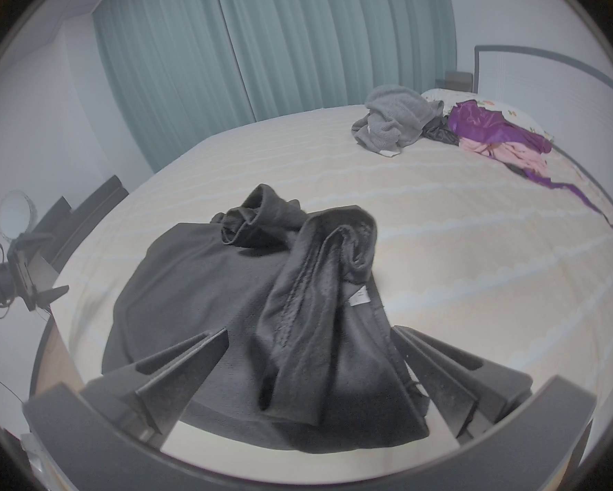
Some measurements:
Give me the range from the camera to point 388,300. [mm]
About 135mm.
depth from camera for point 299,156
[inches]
About 14.8in.
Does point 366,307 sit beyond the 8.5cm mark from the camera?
Yes.
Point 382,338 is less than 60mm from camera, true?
No.
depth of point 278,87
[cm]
About 109.3cm.
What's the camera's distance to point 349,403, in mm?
About 81mm.
